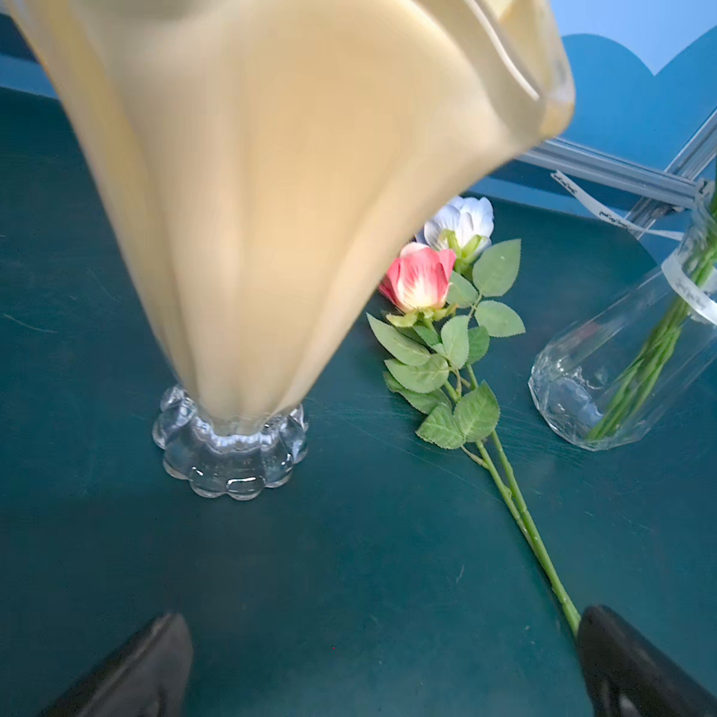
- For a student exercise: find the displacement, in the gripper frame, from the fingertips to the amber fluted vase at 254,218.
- left: 28mm, up: 78mm and forward: 30mm
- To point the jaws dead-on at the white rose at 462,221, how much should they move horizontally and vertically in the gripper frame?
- right: 72mm and up: 43mm
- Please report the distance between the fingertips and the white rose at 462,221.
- 347mm
